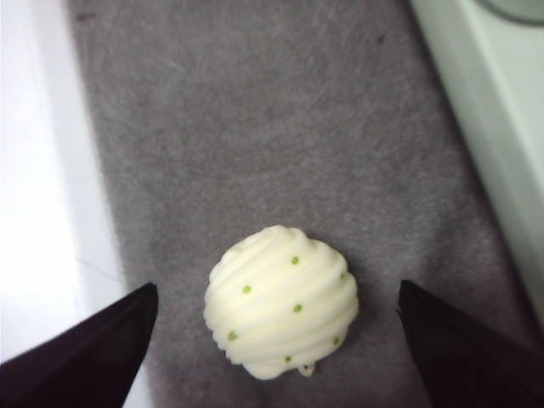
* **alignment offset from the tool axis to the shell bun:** 0 mm to the right and 10 mm down
